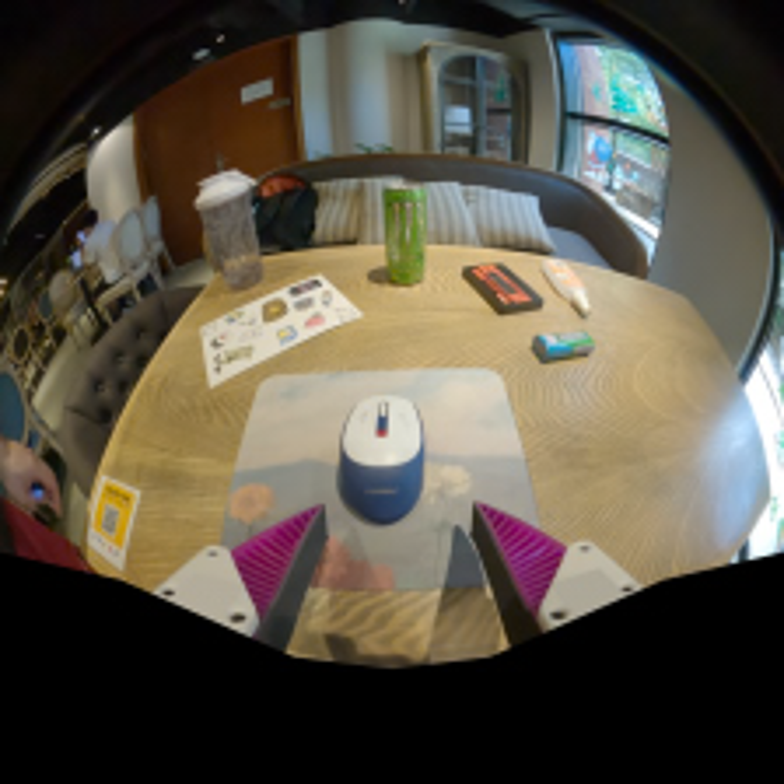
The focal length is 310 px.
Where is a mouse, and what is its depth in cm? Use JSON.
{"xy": [383, 442], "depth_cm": 22.1}
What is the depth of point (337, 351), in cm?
34.8
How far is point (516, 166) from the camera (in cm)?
105.2
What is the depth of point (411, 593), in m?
0.18
